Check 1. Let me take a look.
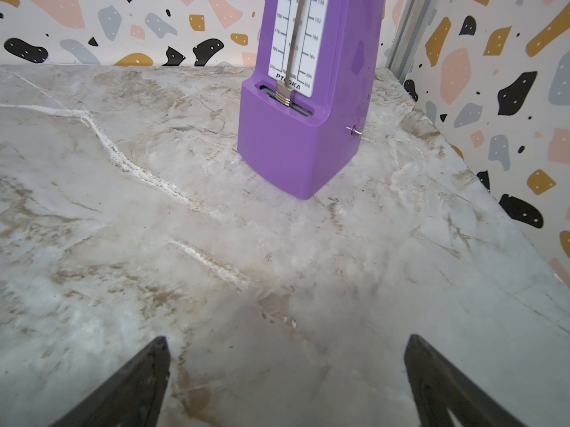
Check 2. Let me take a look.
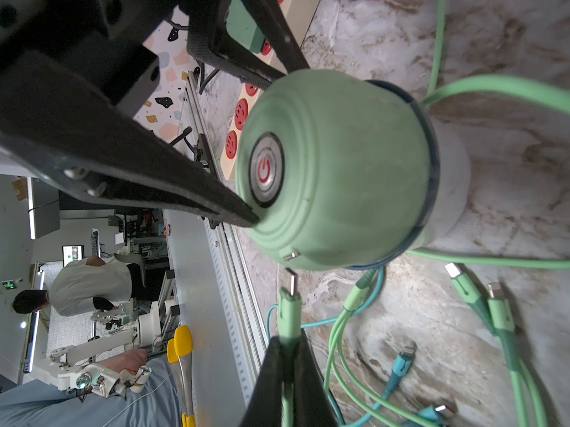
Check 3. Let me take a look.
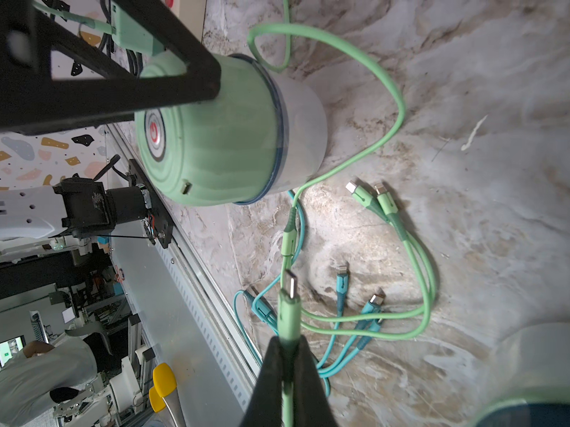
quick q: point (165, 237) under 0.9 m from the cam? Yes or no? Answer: Yes.
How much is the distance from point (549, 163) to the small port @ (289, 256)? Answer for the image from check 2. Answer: ~0.128 m.
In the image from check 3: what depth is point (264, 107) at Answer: ~0.125 m.
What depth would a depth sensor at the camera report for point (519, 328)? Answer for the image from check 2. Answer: ~0.119 m.
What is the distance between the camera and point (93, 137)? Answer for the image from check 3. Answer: ~0.641 m.
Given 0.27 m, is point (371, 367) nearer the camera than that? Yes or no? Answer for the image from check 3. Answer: Yes.
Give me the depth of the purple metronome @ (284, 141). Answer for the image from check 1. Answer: ~0.186 m.
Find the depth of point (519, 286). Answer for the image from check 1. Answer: ~0.178 m.
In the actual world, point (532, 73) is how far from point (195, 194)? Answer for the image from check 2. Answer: ~0.162 m.
